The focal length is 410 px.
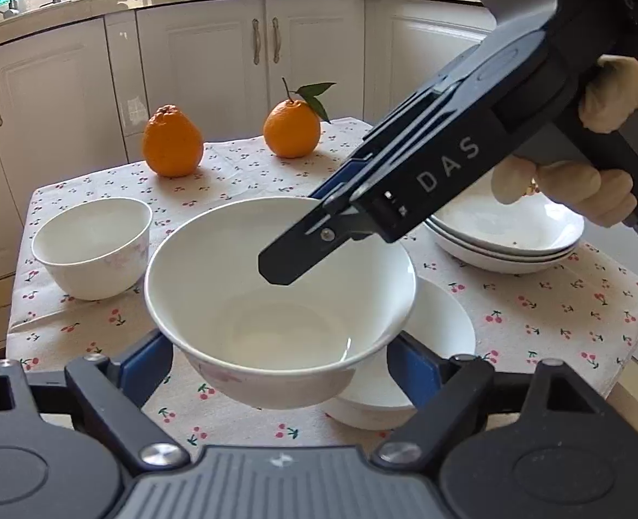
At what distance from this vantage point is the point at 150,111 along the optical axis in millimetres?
1031

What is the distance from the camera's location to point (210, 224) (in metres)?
0.180

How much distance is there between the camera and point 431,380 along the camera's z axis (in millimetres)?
111

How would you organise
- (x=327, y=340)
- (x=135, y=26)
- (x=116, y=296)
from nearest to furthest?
(x=327, y=340) → (x=116, y=296) → (x=135, y=26)

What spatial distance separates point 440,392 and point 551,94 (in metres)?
0.088

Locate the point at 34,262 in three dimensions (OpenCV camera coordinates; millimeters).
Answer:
(-295, 7, 349)

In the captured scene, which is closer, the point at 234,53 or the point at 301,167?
the point at 301,167

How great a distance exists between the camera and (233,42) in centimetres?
105.2

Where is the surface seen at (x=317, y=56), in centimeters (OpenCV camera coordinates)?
(0.7, -66.1, 121.4)

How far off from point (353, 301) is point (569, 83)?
0.404 feet

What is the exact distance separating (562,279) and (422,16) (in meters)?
0.988

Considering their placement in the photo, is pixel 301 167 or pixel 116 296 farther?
pixel 301 167

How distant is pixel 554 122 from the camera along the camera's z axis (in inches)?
5.25

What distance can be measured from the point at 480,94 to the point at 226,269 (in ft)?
0.425

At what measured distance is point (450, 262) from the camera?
0.369 m

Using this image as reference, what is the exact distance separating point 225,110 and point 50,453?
48.52 inches

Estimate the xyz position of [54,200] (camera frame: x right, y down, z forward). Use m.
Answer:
(-0.353, -0.076, 0.458)

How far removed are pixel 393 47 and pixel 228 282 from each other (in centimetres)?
124.0

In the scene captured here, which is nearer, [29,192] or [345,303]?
[345,303]

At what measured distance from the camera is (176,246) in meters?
0.165

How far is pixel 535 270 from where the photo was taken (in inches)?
12.89

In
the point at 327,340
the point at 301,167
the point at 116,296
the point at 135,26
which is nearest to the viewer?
the point at 327,340

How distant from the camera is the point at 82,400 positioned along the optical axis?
7.5 centimetres
